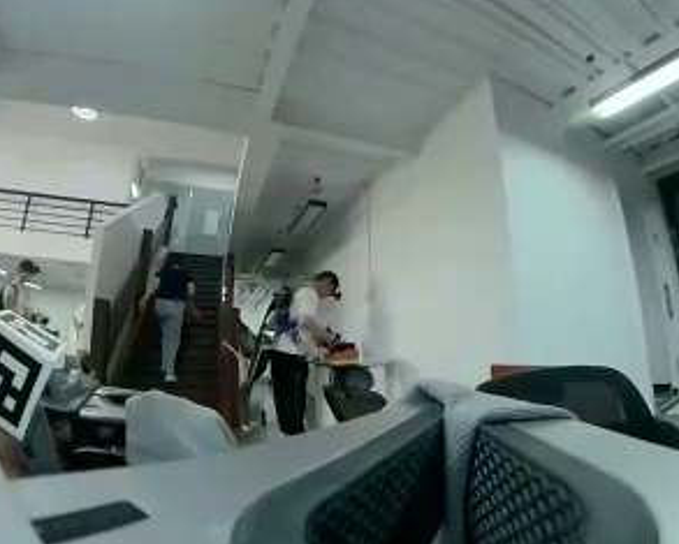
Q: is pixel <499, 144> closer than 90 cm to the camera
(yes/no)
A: No.
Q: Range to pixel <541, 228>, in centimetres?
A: Maybe 188 cm.
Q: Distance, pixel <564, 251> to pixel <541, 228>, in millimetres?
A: Roughly 249 mm.
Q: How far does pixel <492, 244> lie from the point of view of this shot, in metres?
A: About 1.93 m from the camera.
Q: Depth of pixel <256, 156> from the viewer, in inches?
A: Approximately 115 in.
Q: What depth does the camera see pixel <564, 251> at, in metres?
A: Approximately 1.92 m.
